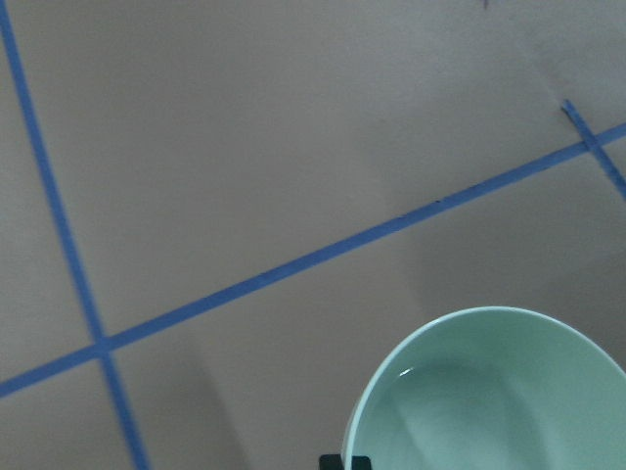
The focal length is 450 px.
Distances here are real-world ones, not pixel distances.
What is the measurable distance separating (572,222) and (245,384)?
263 mm

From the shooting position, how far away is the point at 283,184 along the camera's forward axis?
346mm

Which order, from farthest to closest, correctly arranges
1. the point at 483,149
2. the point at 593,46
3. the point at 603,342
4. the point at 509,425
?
1. the point at 593,46
2. the point at 483,149
3. the point at 603,342
4. the point at 509,425

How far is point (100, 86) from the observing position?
0.372 meters

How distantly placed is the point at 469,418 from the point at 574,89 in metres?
0.286

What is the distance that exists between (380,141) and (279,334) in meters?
0.167

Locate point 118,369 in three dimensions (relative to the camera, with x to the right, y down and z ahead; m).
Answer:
(-0.132, 0.089, 0.308)

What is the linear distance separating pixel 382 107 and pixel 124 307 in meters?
0.247

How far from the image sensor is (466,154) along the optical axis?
35.3cm

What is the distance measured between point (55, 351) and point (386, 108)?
0.992ft

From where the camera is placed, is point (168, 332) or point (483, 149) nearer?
point (168, 332)

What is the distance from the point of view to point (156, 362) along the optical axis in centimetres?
30.9

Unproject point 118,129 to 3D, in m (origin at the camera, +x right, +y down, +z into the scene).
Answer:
(-0.154, -0.085, 0.360)

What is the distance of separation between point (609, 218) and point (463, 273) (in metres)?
0.120

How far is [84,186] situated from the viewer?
1.137 feet

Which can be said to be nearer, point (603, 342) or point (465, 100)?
point (603, 342)

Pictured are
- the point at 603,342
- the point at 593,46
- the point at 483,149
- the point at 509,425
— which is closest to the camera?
the point at 509,425

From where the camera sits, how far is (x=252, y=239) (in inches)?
13.15

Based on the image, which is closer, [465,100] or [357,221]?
[357,221]

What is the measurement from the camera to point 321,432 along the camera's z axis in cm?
29.6

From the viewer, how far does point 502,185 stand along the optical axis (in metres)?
0.345

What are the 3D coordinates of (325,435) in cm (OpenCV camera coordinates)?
(0.8, 12.8, 29.6)

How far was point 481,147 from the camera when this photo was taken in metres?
0.354
